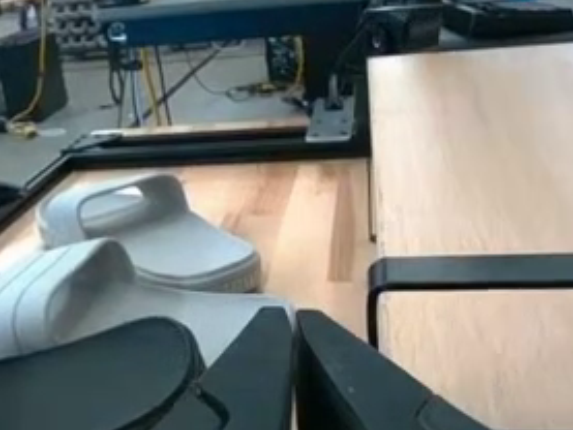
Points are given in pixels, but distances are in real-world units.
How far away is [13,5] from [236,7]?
3.38 meters

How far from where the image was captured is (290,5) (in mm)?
1008

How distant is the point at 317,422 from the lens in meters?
0.09

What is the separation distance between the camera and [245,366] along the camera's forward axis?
0.266 feet

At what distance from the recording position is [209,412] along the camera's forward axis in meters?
0.07

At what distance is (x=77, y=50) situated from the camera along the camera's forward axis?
4.47 metres

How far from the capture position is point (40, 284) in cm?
40.7

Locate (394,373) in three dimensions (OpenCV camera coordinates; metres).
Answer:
(0.013, 0.019, 0.081)

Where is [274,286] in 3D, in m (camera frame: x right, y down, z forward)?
(-0.010, 0.052, 0.492)

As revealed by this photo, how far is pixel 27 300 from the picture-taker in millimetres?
395

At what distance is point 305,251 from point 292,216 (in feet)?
0.21

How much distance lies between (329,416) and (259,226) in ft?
1.64

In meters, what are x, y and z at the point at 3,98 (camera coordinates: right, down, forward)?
(-1.704, -0.702, 3.886)

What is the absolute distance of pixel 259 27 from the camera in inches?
40.84

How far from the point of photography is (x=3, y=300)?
1.323 feet
